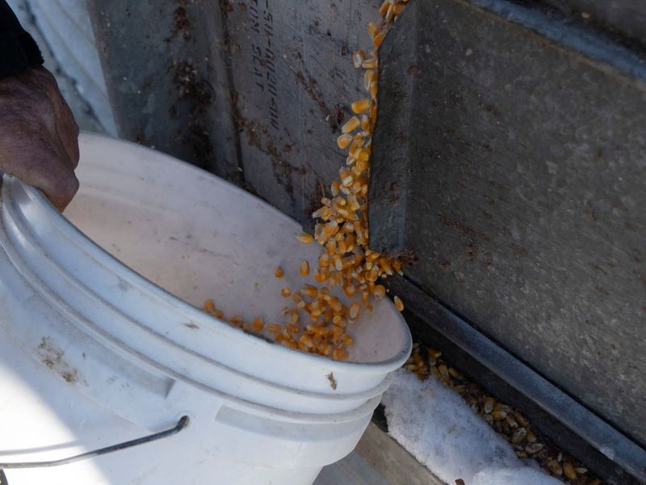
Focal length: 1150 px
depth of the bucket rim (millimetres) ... 763
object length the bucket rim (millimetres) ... 295
